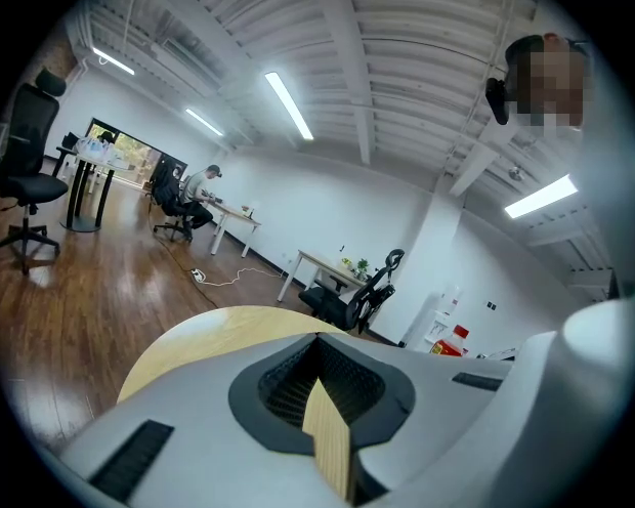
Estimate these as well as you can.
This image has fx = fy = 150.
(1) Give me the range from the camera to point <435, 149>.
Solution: Roughly 1.62 meters
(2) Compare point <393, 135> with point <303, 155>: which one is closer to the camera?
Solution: Point <393, 135>
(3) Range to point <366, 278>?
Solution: Roughly 1.82 meters
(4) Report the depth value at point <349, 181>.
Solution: Roughly 2.62 meters
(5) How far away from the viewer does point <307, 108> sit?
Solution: Roughly 1.99 meters
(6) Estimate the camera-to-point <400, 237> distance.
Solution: Roughly 2.33 meters
